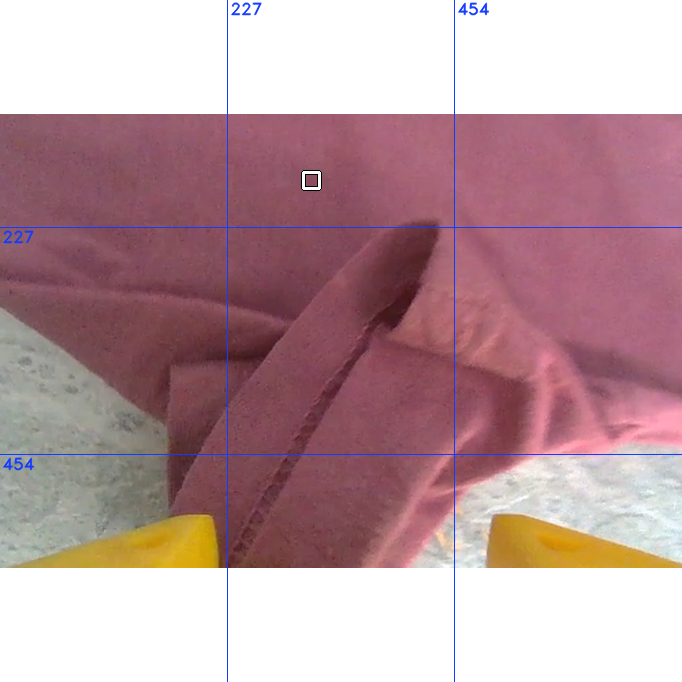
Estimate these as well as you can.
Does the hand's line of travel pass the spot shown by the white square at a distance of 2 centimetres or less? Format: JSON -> {"result": false}
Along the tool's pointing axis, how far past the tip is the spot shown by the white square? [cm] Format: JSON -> {"result_cm": 7.7}
